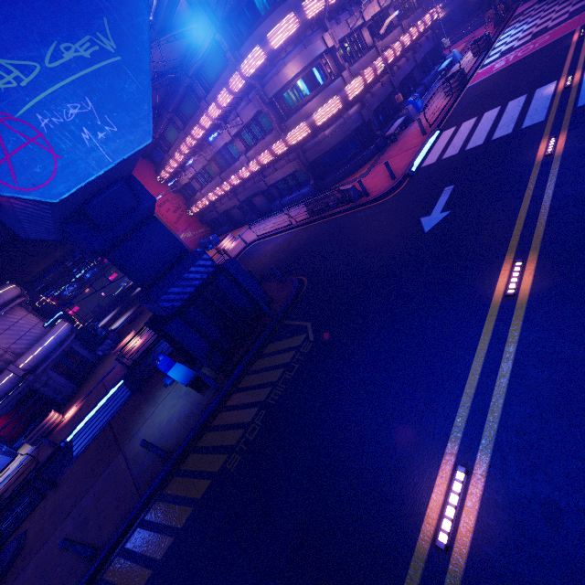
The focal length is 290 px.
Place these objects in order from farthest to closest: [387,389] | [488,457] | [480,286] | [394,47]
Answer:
1. [394,47]
2. [480,286]
3. [387,389]
4. [488,457]

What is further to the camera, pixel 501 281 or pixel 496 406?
pixel 501 281

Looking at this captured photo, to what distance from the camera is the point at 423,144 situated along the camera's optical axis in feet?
54.0

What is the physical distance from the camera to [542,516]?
12.9ft

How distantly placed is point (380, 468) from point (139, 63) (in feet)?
39.3

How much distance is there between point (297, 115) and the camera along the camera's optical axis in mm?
19172

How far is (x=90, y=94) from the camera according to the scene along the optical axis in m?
7.63

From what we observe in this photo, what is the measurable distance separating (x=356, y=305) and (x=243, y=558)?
23.1 ft

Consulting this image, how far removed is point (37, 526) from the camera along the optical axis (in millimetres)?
11688

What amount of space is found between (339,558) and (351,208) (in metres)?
14.9

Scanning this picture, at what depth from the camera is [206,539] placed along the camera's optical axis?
682cm

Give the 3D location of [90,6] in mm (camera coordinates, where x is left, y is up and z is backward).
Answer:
(5316, 7500, -7680)

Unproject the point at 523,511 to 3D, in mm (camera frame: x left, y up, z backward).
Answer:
(-3227, -3061, -4090)

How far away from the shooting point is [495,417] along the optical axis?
5.10 metres

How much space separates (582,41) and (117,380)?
31574mm

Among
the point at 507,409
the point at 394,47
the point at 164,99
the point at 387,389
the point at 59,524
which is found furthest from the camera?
the point at 164,99

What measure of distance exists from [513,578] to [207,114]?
2691 centimetres

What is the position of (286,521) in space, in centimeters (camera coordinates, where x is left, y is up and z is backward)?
(12, -469, -600)

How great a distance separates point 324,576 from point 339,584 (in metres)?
0.32

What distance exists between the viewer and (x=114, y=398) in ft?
57.8

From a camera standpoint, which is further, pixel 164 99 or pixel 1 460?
pixel 164 99

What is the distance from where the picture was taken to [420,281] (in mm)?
8742
